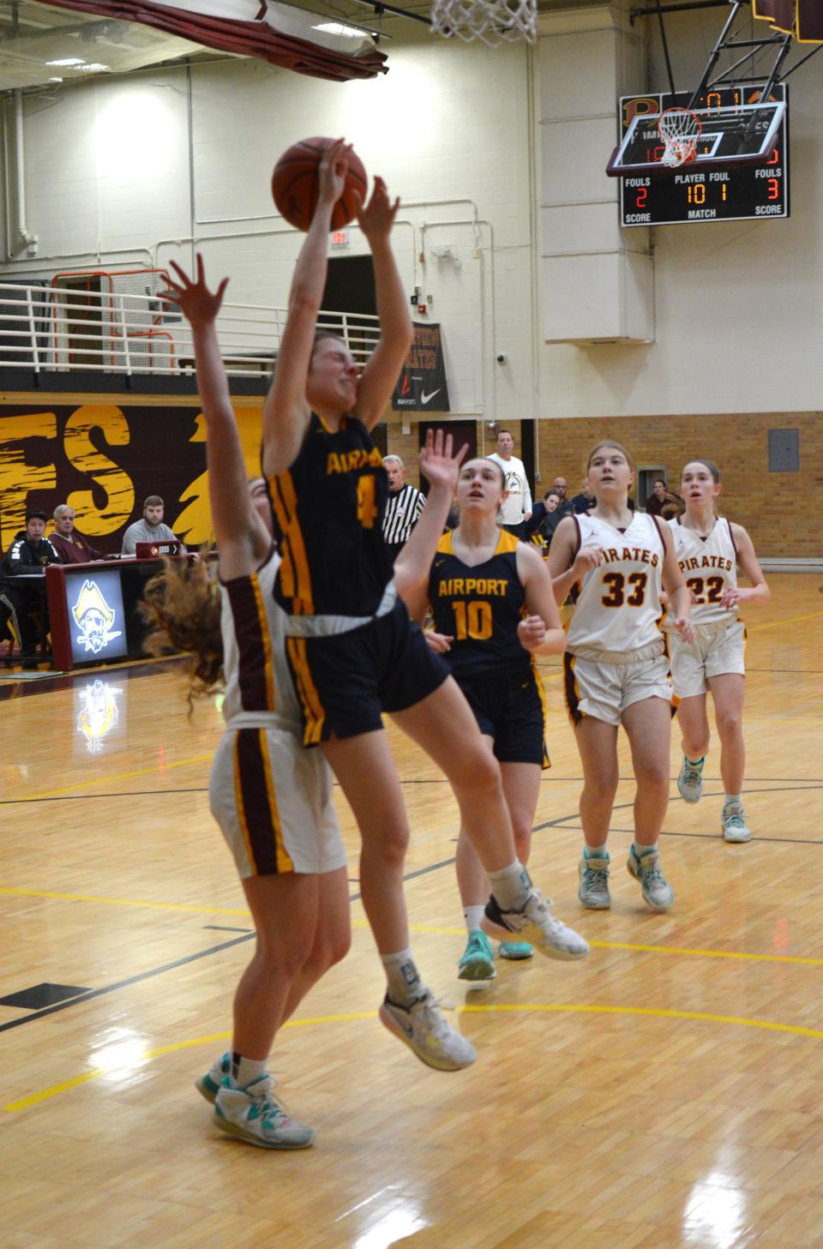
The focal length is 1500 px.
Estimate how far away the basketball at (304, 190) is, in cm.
356.6
